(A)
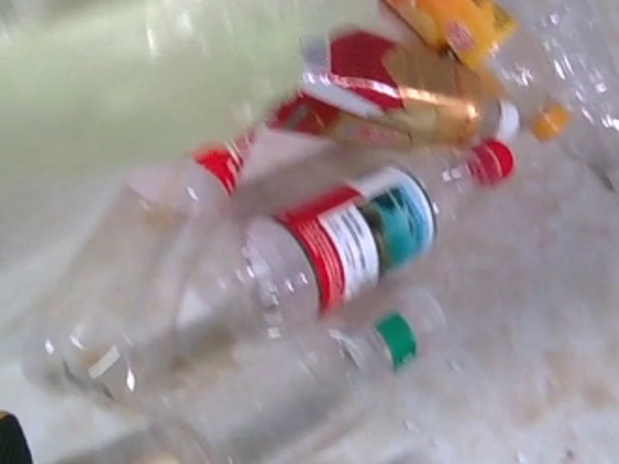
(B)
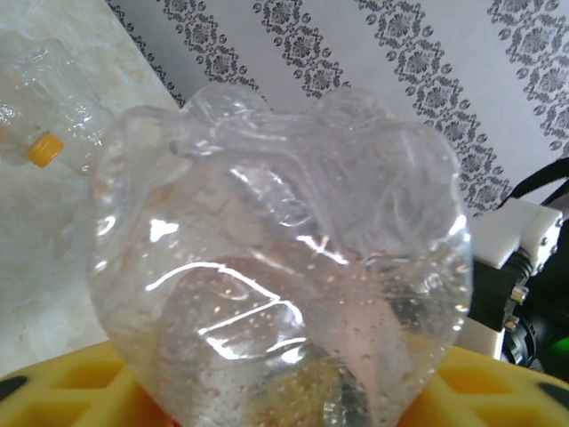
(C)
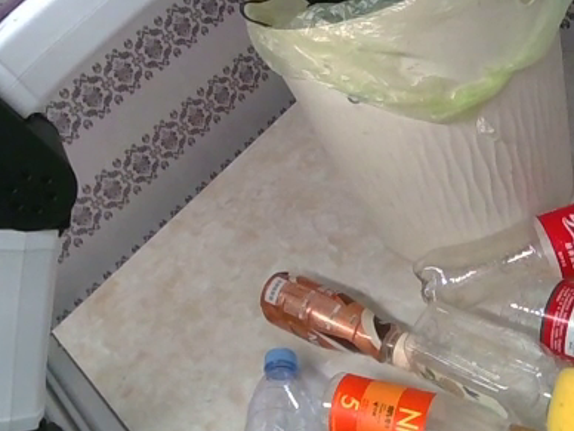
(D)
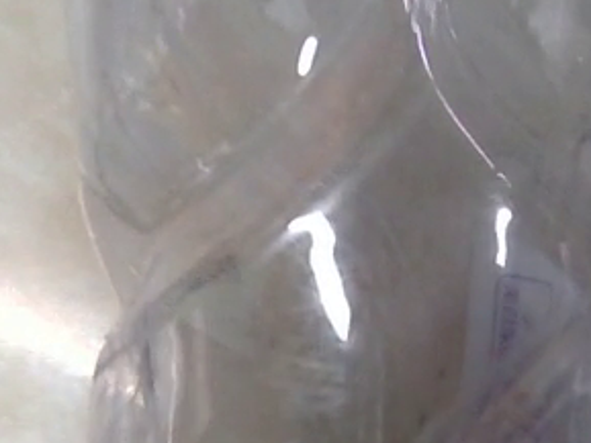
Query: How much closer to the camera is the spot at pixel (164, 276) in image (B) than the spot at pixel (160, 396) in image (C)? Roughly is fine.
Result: 57 centimetres
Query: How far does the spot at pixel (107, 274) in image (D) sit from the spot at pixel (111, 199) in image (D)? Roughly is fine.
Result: 1 centimetre
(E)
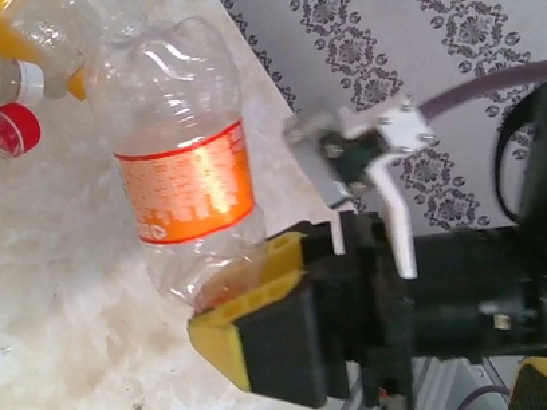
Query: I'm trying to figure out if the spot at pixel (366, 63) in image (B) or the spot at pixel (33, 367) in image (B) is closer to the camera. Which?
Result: The spot at pixel (33, 367) in image (B)
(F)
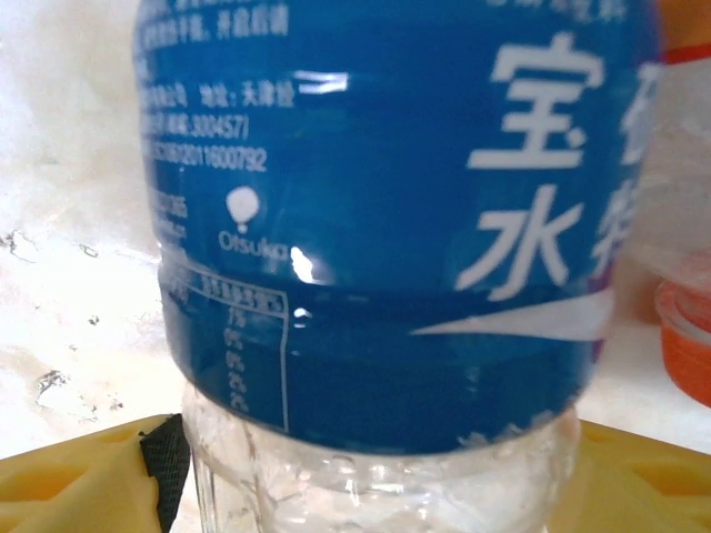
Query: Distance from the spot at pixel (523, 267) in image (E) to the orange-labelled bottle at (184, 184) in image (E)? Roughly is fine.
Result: 15 centimetres
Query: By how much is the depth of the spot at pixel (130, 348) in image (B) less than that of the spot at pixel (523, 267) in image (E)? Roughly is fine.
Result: 17 centimetres
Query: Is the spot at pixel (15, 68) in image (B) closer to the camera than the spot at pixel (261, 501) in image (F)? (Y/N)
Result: N
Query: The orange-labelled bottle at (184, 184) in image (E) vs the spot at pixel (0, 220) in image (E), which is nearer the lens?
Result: The orange-labelled bottle at (184, 184) in image (E)
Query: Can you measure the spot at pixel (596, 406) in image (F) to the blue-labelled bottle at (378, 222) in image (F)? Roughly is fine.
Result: 9 centimetres
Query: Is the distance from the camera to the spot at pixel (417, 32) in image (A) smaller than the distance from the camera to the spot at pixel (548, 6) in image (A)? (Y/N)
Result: Y
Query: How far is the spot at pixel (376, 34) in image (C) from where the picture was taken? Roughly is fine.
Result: 40 centimetres
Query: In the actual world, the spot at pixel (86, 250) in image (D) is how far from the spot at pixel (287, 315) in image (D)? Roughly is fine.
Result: 3 centimetres
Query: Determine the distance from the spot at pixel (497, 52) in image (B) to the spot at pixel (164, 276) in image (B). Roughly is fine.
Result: 58 centimetres
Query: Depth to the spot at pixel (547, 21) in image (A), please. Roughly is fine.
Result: 54 centimetres
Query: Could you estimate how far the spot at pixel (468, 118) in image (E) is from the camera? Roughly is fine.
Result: 63 centimetres
